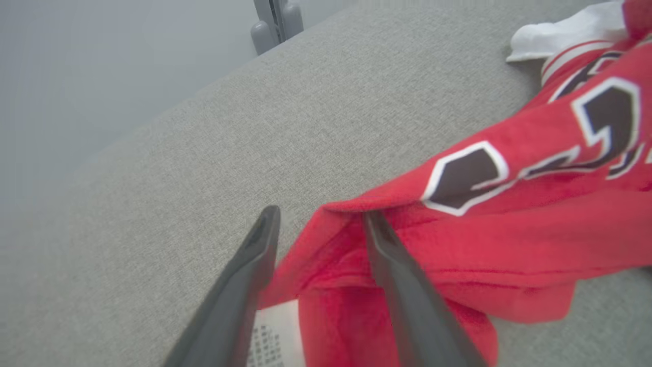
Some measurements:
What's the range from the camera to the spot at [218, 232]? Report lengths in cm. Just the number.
15.1
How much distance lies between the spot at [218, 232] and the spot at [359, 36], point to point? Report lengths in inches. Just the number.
8.1
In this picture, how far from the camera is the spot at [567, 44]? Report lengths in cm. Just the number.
15.2
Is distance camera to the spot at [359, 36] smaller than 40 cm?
Yes
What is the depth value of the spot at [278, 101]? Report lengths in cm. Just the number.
20.1
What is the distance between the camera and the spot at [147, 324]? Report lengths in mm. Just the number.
131
